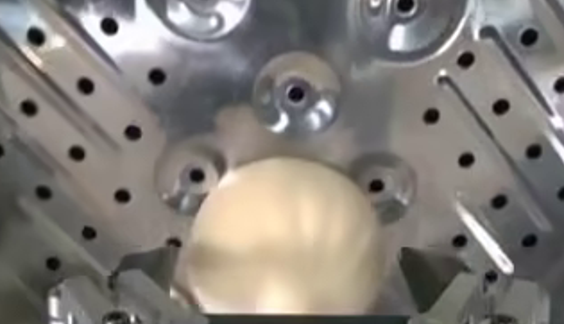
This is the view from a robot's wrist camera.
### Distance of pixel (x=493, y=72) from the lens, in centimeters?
Approx. 22 cm.

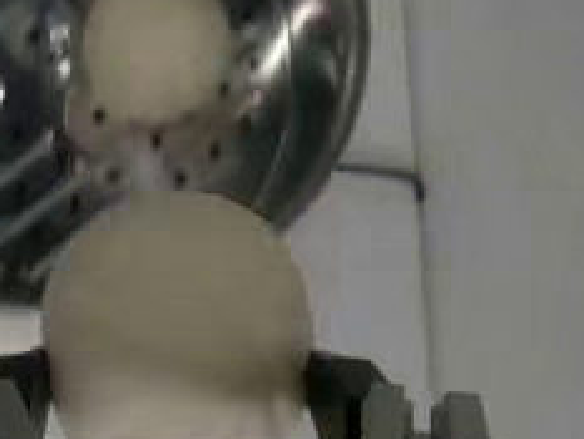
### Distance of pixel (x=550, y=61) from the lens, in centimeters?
Approx. 55 cm.

